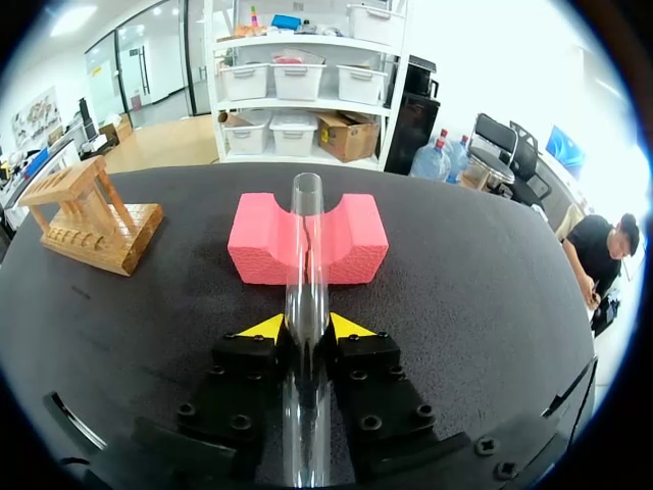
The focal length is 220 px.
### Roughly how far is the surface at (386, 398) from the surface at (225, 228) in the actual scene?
15 cm

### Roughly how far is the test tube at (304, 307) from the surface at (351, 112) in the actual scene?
158 cm

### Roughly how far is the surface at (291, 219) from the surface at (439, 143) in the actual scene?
147 cm

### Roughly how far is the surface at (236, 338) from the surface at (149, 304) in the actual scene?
9 cm

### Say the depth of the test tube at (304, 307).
10 cm

